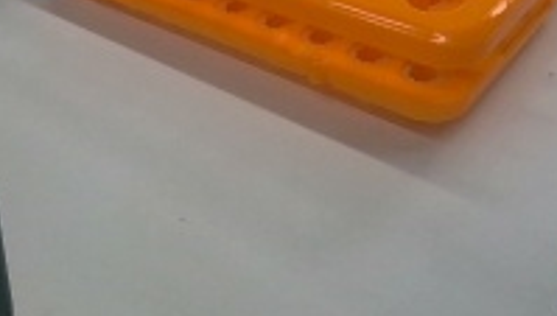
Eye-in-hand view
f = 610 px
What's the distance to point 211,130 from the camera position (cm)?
roughly 24.1 cm
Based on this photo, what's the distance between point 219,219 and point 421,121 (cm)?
roughly 8.7 cm
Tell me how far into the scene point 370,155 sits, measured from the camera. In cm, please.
roughly 22.5 cm
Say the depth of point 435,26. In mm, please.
roughly 196 mm
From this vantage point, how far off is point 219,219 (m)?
roughly 0.207 m
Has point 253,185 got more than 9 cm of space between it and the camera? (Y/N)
Y
